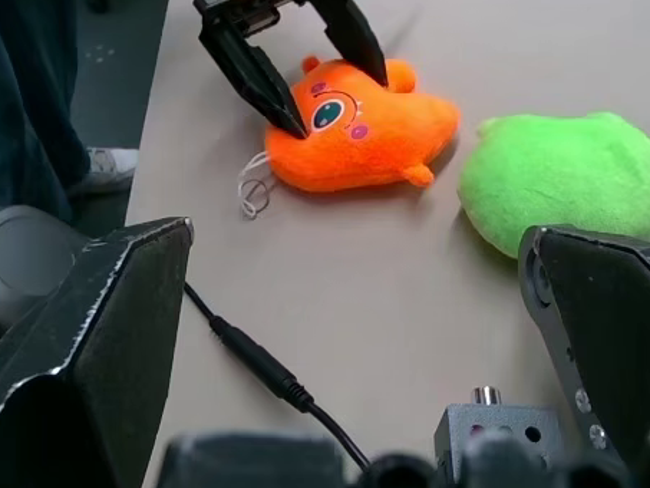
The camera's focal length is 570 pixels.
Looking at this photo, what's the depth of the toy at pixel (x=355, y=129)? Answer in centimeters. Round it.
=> 28 centimetres.
